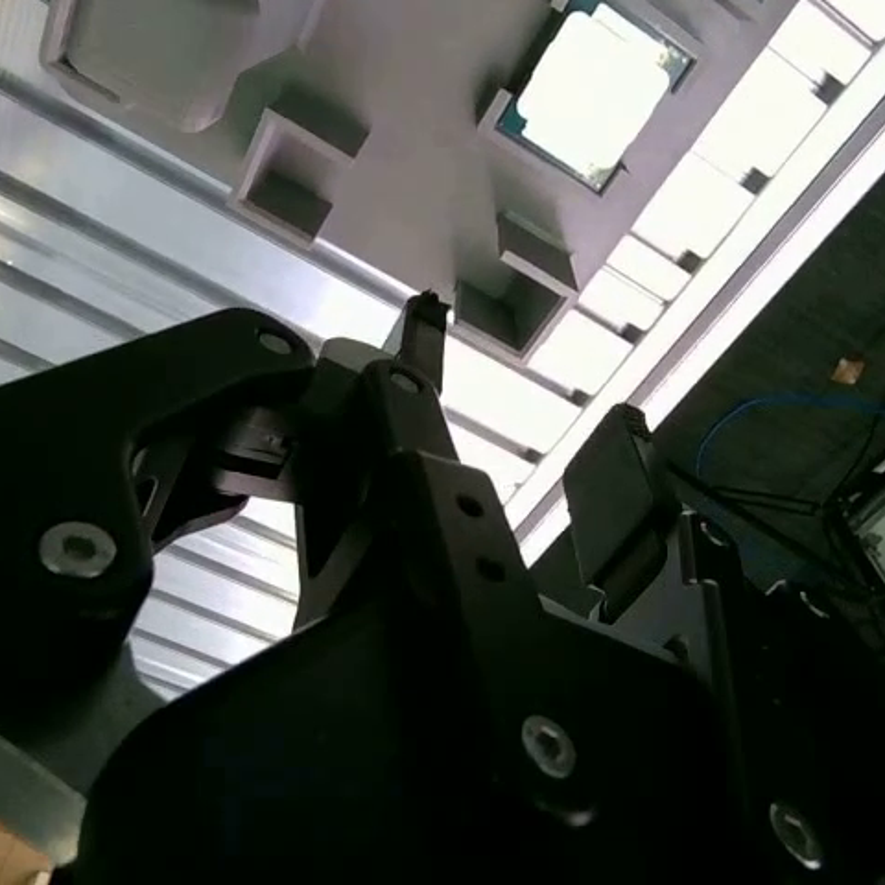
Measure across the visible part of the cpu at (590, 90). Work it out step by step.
Real size: about 4.3 cm
Opposite edges: (540, 57), (642, 124)
Apparent size = sqrt((642 - 540)^2 + (124 - 57)^2) = 122 px
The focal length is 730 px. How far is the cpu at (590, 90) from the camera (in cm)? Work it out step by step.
Distance from the camera = focal length * real size / apparent size = 730 * 4.3 / 122 = 25.7 cm
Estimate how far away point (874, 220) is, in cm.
110.7
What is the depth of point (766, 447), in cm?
134.4
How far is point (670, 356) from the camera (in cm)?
33.3
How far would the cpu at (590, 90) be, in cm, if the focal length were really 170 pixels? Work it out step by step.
Distance from the camera = focal length * real size / apparent size = 170 * 4.3 / 122 = 6.0 cm
